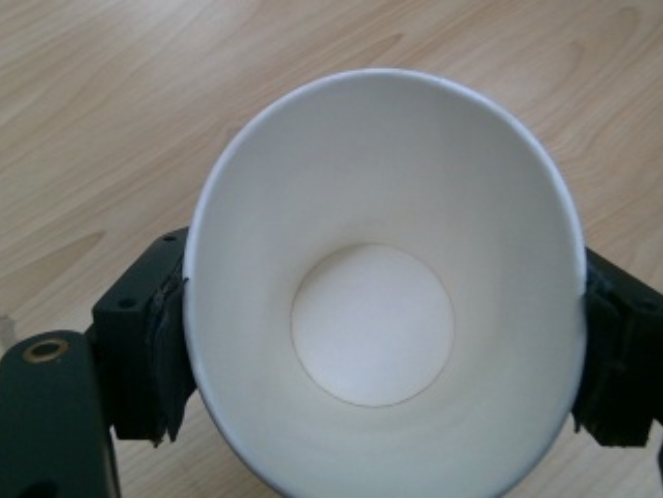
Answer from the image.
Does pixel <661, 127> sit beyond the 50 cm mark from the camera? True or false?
false
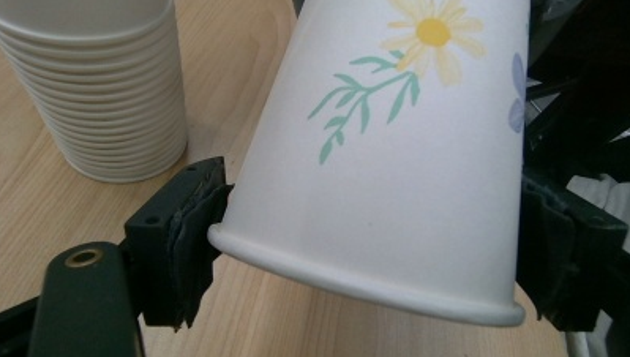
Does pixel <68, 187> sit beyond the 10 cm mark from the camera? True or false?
true
